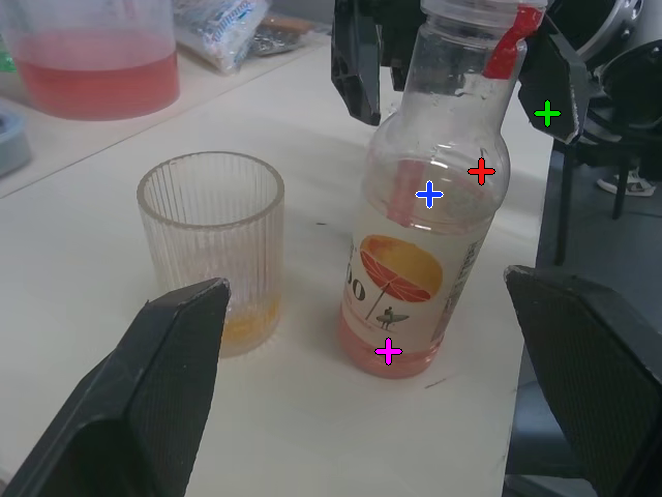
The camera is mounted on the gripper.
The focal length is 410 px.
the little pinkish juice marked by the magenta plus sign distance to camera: 0.209 m
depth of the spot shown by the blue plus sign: 0.157 m
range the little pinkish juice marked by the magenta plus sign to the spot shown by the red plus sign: 0.103 m
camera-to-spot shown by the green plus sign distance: 0.164 m
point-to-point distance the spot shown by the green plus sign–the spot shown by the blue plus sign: 0.061 m
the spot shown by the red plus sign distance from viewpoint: 0.154 m
